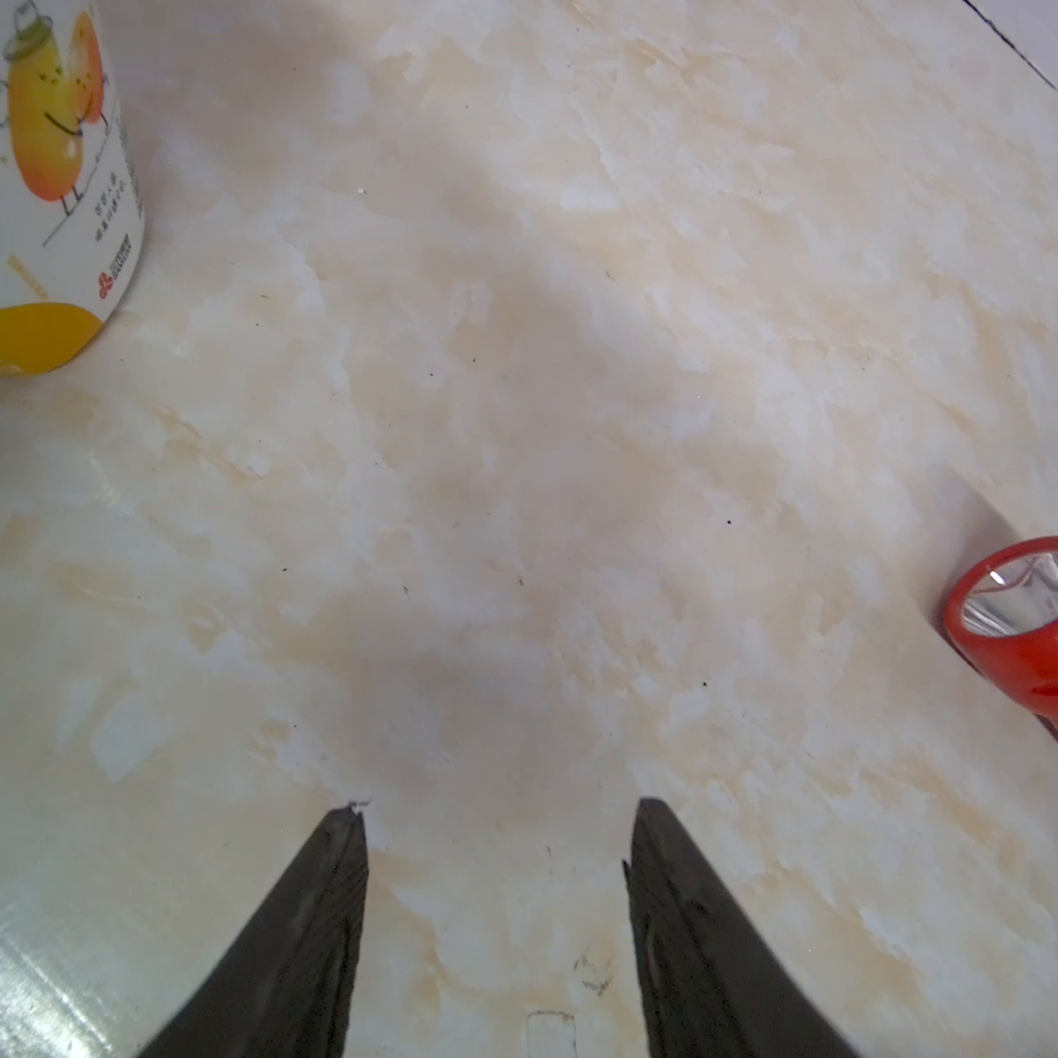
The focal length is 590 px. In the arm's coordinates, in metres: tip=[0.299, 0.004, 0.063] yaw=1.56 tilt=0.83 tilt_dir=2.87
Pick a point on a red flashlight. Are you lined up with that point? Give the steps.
Red flashlight: at (1049, 614)
Where the gripper would land if lowered straight down: (429, 804)
Offset right in the picture ≈ 0.173 m
Offset up in the picture ≈ 0.044 m
Picture right, in the arm's axes = (cos(yaw), sin(yaw)) = (cos(1.56), sin(1.56)) = (0.011, 1.000)
Picture up, in the arm's axes = (-sin(yaw), cos(yaw)) = (-1.000, 0.011)
Move = offset right × picture right + offset up × picture up = 0.173 × (0.011, 1.000) + 0.044 × (-1.000, 0.011) = (-0.042, 0.173) m
Target = tip + move = (0.299, 0.004) + (-0.042, 0.173) = (0.257, 0.177) m
Distance to move = √((-0.042)² + 0.173²) = 0.178 m
Lined up (within 0.02 m)? 0.178 ≥ 0.02, so no
